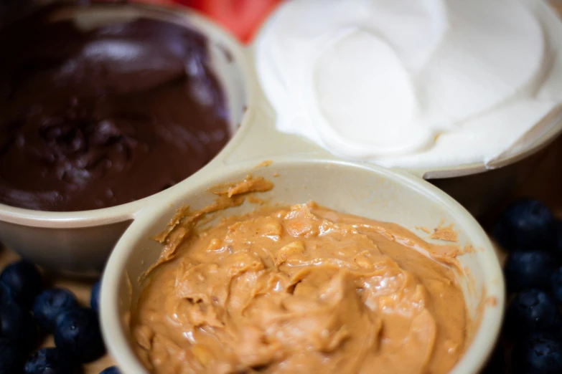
(1) Looking at this photo, what's the depth of the creamy peanut butter?
Solution: 17.8 cm.
(2) Looking at this photo, what's the depth of the blueberry at pixel column 525, row 226?
Solution: 21.4 cm.
(3) From end to end, how long is the creamy peanut butter?
Solution: 7.2 cm.
(4) How wide must the gripper open to fit around the blueberry at pixel column 525, row 226?
Solution: 1.6 cm.
(5) Could you tell me how far apart the creamy peanut butter at pixel column 301, row 297 and the blueberry at pixel column 525, row 226 really are?
Solution: 7.2 cm.
